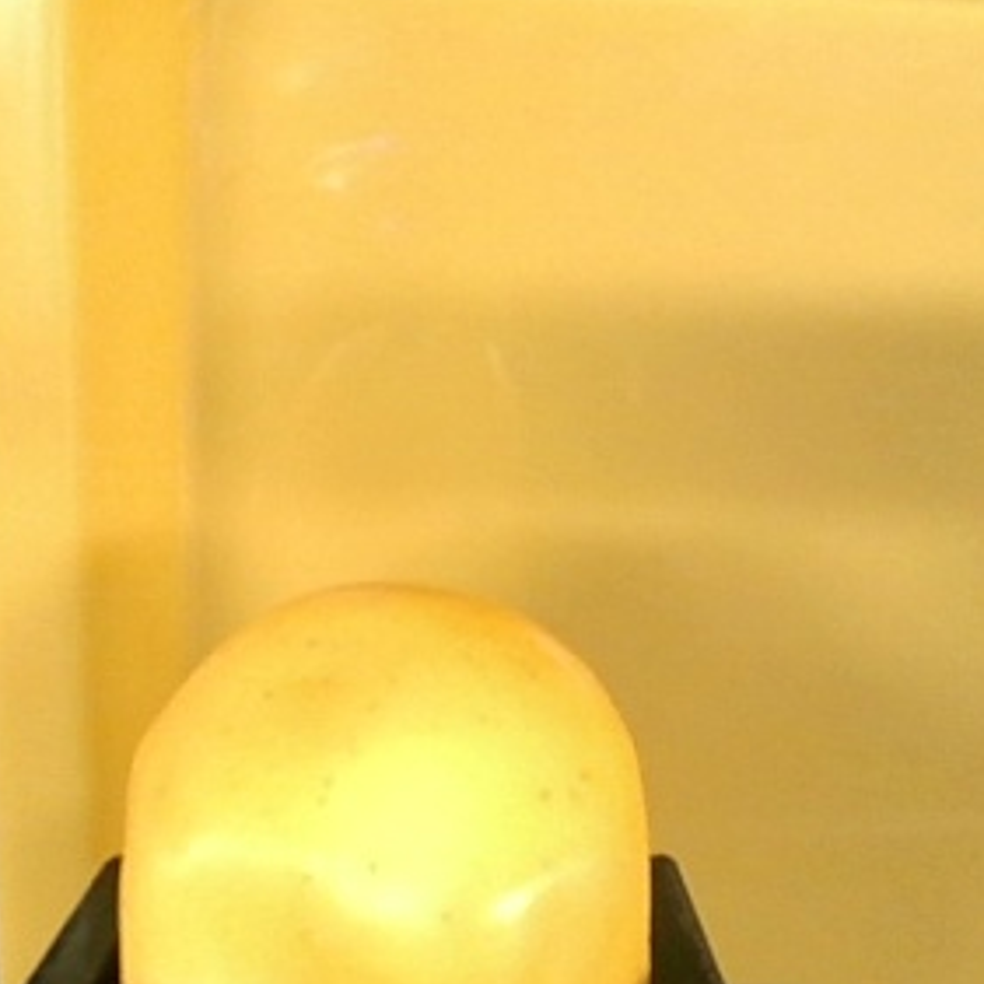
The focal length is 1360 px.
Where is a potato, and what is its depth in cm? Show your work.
Position in the image: (376, 828)
Opposite edges: (120, 940), (646, 940)
Apparent span = 646 - 120 = 526 px
Actual span ≈ 5.1 cm
Distance = focal length * actual span / apparent span = 1360 * 5.1 / 526 = 13.2 cm
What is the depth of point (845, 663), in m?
0.22
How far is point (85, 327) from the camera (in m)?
0.17
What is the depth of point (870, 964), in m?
0.24
